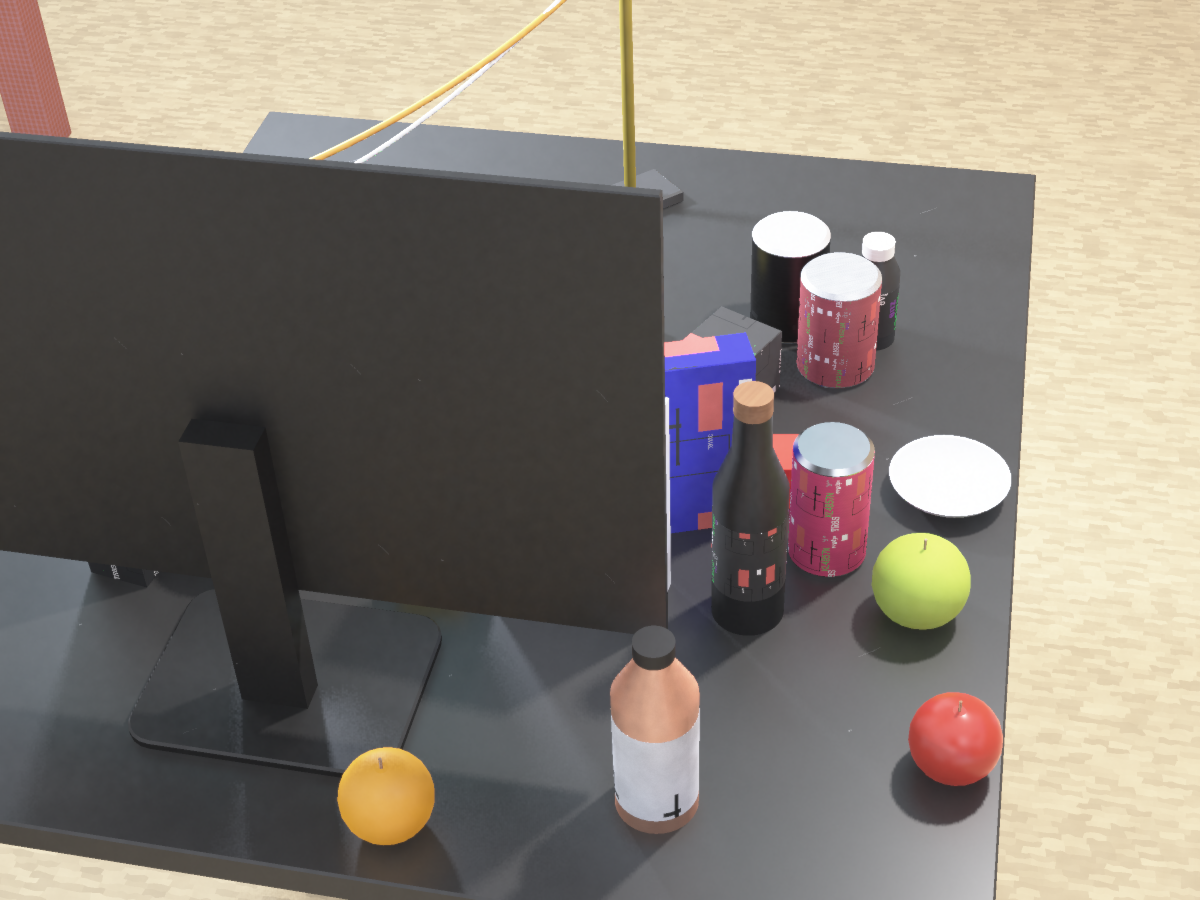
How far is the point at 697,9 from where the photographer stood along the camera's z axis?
4085 mm

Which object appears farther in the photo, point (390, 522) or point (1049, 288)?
point (1049, 288)

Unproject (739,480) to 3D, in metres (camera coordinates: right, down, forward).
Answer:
(0.106, 0.023, 1.387)

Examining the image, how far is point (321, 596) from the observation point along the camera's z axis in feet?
5.034

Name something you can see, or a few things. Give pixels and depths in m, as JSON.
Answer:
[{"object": "can", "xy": [783, 267], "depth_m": 1.708}, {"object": "bowl", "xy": [950, 476], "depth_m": 1.615}]

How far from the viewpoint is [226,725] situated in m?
1.418

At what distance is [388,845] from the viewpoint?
4.395 feet

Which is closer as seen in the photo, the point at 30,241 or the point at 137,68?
the point at 30,241

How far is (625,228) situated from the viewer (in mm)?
1096

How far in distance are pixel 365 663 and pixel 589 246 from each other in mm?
495

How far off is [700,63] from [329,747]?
2.751 m

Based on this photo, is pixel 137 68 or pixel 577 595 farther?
pixel 137 68

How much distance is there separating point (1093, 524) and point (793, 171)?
1056 millimetres

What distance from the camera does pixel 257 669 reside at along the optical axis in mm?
1409

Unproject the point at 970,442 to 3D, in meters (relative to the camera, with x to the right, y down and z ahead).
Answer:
(0.331, -0.007, 1.624)

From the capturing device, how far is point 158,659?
1.487 meters

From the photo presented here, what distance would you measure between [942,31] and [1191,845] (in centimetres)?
215.9

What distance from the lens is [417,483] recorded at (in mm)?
1276
